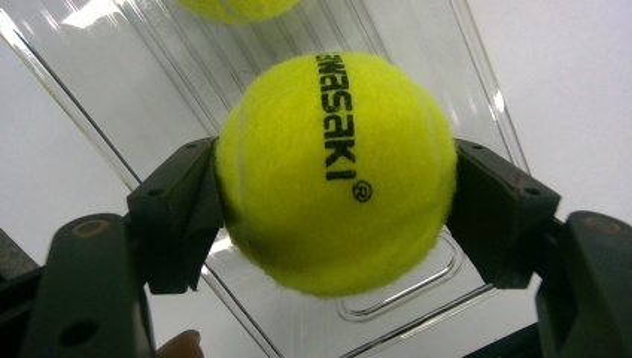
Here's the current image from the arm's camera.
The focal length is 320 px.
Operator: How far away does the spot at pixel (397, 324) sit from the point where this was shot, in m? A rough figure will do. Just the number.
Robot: 0.20
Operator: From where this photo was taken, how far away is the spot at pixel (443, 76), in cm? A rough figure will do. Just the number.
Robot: 15
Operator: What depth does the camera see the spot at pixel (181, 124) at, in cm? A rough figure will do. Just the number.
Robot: 15
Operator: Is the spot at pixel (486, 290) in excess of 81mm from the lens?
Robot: yep
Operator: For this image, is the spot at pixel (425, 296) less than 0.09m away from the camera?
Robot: nope
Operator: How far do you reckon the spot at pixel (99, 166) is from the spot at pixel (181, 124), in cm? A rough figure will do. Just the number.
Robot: 5
